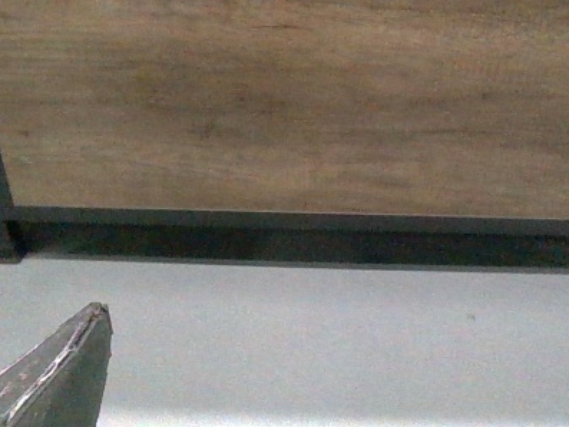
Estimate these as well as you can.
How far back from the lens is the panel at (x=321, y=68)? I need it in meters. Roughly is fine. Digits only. 0.75
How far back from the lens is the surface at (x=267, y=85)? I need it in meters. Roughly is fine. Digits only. 0.77
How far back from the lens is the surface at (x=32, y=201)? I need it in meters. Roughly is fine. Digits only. 0.90
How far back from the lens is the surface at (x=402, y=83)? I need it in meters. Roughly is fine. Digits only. 0.76
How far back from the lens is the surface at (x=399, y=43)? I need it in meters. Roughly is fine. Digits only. 0.73
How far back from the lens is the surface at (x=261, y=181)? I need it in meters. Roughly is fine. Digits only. 0.85
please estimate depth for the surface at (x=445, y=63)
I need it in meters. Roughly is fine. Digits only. 0.74
